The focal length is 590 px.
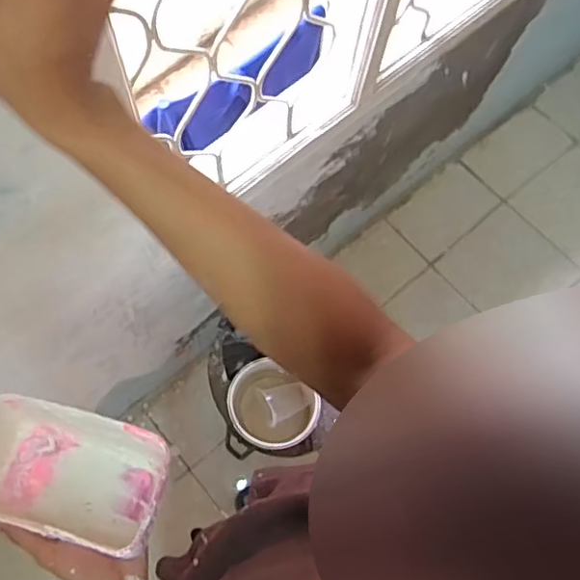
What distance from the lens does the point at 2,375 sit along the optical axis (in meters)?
0.862

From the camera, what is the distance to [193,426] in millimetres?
1590

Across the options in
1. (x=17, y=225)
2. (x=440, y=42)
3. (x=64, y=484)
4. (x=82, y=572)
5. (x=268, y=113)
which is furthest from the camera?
(x=440, y=42)

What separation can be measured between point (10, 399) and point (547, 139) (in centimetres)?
173.6

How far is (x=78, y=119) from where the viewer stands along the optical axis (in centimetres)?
32.8

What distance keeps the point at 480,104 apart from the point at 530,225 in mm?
428

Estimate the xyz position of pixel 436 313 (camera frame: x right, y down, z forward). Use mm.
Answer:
(402, 68, 1726)

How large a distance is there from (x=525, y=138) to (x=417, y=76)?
834 mm

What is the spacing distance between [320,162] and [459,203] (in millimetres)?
825

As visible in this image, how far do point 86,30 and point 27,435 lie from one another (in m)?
0.425

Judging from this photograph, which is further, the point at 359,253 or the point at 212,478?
the point at 359,253

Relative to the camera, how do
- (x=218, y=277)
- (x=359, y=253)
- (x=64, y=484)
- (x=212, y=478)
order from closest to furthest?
(x=218, y=277)
(x=64, y=484)
(x=212, y=478)
(x=359, y=253)

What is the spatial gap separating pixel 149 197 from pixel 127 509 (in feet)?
1.113

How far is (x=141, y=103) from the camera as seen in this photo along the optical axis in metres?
1.189

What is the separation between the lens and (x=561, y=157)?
1.847 metres

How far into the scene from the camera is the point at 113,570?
19.95 inches

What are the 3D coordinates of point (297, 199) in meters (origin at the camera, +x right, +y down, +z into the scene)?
(0.010, -0.180, 1.198)

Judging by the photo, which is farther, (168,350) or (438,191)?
(438,191)

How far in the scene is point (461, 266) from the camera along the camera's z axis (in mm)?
1862

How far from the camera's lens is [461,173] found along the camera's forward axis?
184.1cm

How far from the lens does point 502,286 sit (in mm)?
1862

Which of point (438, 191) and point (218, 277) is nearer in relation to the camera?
point (218, 277)

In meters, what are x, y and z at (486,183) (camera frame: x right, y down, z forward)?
(0.565, -0.312, 1.840)
